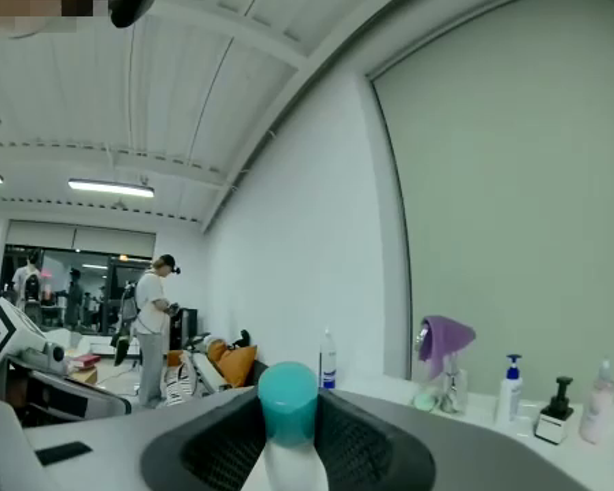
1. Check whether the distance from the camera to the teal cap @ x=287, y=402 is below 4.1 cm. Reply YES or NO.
NO
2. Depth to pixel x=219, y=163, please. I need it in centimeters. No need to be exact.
Looks like 255 cm.
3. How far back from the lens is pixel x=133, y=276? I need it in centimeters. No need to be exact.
It's 313 cm away.
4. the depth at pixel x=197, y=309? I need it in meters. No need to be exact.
3.50 m.
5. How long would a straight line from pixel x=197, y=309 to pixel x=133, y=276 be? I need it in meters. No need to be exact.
They're about 1.41 m apart.
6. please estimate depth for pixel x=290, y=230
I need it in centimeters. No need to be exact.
About 139 cm.
